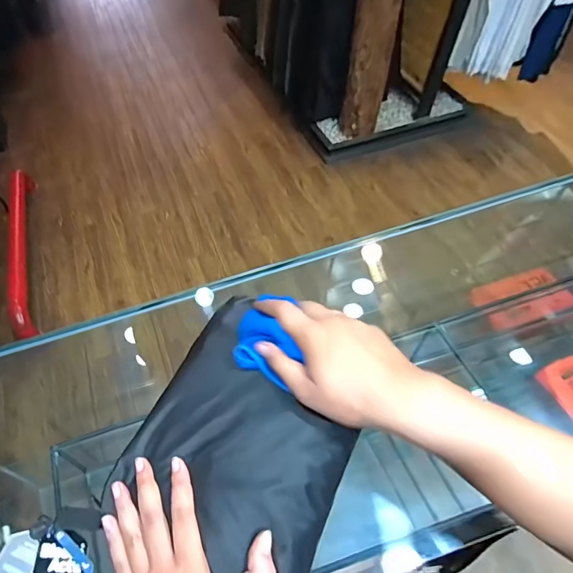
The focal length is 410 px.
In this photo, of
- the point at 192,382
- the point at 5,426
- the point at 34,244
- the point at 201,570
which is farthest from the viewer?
the point at 34,244

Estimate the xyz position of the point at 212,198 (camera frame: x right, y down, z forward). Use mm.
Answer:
(-509, -552, 2679)

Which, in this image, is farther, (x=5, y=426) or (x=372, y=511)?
(x=5, y=426)

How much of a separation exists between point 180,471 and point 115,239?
7.390 feet

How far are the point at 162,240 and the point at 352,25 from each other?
5.225 feet

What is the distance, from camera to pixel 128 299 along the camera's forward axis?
6.941 ft

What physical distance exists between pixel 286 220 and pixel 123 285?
1.02m

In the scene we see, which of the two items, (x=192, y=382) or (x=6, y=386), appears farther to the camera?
(x=6, y=386)

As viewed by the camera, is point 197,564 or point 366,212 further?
point 366,212

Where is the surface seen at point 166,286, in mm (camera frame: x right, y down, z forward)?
(-679, 4, 2214)

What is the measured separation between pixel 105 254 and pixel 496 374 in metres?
2.01

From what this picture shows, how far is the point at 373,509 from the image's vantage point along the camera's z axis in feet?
4.48

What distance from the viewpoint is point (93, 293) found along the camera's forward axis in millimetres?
2118

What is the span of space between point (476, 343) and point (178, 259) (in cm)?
151.3

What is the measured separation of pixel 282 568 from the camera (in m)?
0.34

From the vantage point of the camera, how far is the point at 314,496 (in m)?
0.38

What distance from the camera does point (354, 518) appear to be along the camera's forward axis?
1.37 metres

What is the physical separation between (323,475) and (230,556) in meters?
0.11

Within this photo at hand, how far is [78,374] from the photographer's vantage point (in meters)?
1.86

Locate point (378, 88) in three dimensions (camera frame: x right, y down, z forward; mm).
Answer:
(479, -1117, 2658)

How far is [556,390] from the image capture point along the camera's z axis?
1441 millimetres

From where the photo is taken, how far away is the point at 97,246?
2.33 meters

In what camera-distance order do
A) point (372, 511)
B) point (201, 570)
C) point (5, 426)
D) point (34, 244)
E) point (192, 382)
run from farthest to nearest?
point (34, 244), point (5, 426), point (372, 511), point (192, 382), point (201, 570)
